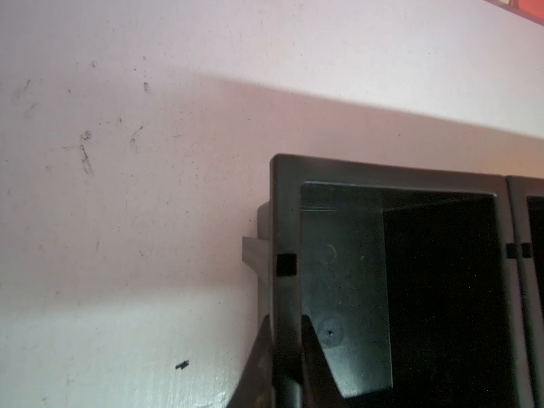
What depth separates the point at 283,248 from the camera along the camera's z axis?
79mm

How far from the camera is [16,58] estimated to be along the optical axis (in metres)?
0.128

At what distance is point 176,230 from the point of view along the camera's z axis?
139 mm

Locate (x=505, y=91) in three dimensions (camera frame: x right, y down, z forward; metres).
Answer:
(0.253, -0.114, 0.233)

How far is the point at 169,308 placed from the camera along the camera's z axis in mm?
134

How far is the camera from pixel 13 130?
0.124 m

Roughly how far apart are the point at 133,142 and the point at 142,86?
33 mm

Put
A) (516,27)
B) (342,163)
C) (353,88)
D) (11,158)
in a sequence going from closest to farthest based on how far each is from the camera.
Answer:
(342,163)
(11,158)
(353,88)
(516,27)

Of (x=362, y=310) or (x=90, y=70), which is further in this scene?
(x=362, y=310)

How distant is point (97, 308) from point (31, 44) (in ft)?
0.457

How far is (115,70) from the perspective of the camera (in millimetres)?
140

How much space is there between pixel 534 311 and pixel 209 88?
0.702 ft

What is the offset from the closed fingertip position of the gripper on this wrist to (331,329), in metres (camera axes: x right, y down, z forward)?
(0.037, 0.029, 0.059)

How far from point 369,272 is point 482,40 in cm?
27.2

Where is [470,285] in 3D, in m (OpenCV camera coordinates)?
(0.109, 0.042, 0.121)

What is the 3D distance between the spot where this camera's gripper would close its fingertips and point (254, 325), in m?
0.057

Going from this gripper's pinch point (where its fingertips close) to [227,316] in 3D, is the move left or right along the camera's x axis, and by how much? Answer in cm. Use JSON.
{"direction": "left", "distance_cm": 3.1}

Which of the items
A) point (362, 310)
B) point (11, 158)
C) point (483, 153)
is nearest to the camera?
point (11, 158)

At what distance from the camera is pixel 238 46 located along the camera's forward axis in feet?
0.527

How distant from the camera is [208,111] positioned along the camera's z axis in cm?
15.1

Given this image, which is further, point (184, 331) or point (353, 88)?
point (353, 88)

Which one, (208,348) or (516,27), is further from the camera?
(516,27)

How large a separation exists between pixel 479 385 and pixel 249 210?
0.508 feet

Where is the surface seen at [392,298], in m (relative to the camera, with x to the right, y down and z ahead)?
(0.088, 0.064, 0.163)

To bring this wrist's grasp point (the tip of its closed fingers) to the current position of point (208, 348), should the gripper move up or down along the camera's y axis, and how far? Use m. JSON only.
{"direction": "down", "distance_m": 0.030}

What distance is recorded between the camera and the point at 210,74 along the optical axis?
15.4 cm

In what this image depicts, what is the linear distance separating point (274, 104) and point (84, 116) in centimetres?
11.3
